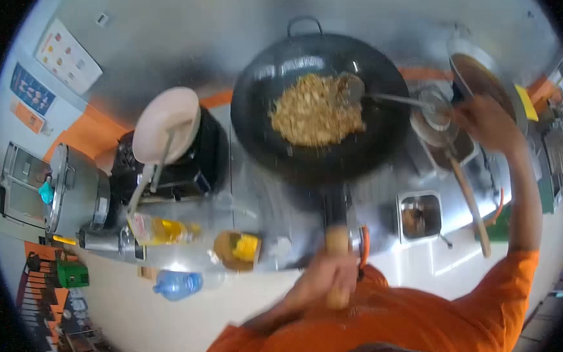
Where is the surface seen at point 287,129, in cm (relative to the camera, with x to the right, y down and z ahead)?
(1.5, -11.4, 47.3)

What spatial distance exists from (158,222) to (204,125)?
40.0 centimetres

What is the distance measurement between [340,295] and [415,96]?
0.64 metres

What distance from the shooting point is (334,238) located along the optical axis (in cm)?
29.5

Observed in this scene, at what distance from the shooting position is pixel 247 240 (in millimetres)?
625

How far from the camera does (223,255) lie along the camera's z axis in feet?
1.82

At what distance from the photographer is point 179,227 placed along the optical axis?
0.63 metres

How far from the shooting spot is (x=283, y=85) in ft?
1.59

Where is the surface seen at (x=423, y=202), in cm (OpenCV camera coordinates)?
(50.4, 9.6, 56.6)

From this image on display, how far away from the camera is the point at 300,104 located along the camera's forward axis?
1.587 feet

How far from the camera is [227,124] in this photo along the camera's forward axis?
0.75 meters

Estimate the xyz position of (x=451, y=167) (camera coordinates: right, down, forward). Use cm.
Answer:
(52.8, -2.3, 44.7)

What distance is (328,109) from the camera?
1.555ft

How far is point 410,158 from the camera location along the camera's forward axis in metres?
0.59
